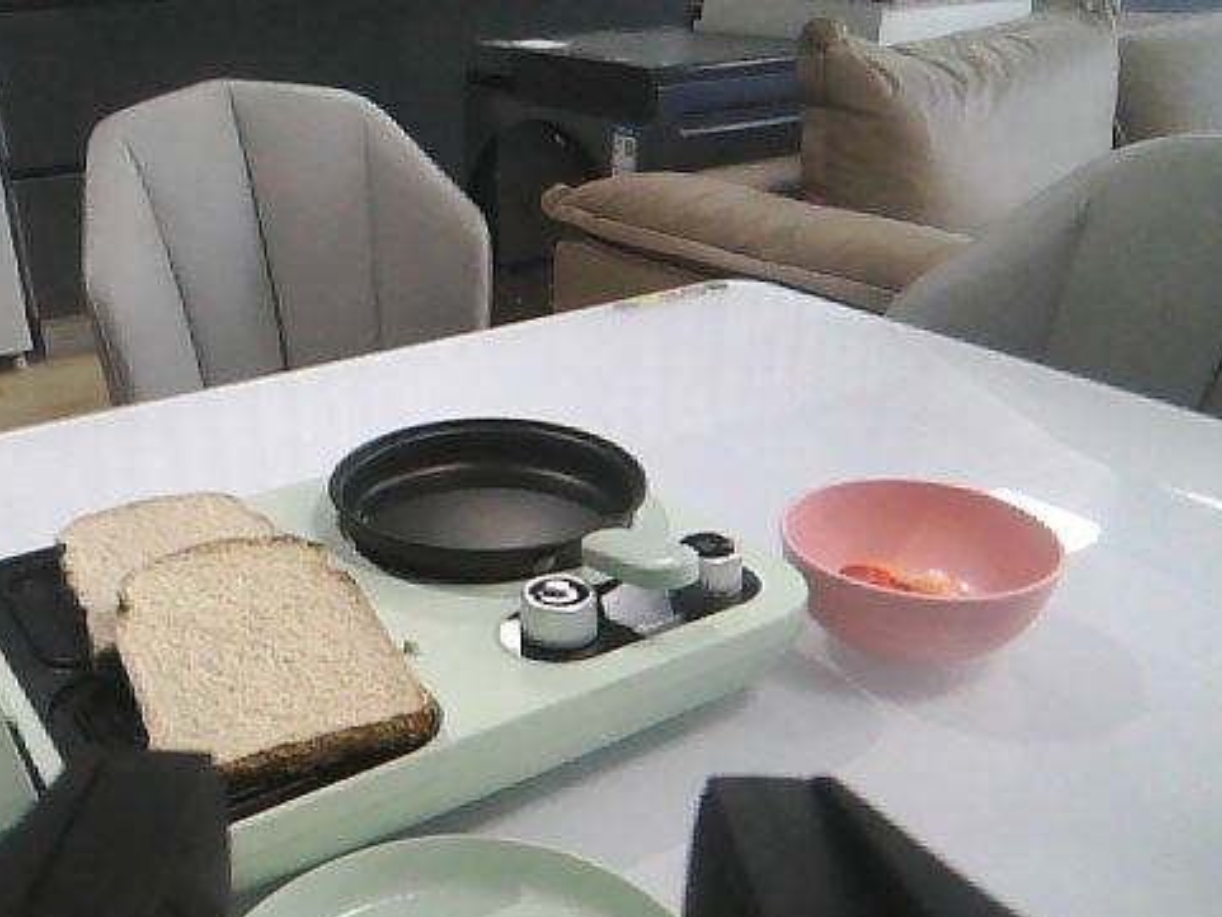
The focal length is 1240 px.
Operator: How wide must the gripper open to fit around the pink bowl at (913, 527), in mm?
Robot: 121 millimeters
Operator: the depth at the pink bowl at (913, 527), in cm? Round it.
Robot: 67 centimeters
